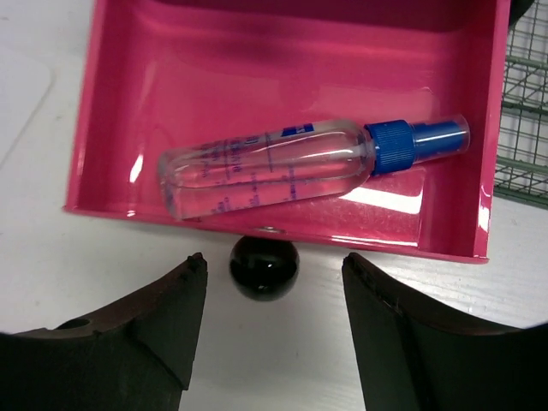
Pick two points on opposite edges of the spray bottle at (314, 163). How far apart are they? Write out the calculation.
Actual size ≈ 3.3 cm
Opposite edges: (309, 124), (320, 197)
Size in pixels = √((320 - 309)² + (197 - 124)²) = 74 px
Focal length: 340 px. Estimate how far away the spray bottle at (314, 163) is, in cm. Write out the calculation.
Depth = focal length × actual size / size in pixels = 340 × 3.3 / 74 = 15.2 cm
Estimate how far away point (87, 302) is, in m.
0.217
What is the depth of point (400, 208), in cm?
15.5
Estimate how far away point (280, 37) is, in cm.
16.7
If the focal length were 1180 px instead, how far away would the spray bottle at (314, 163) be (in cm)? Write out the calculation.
Depth = focal length × actual size / size in pixels = 1180 × 3.3 / 74 = 52.6 cm
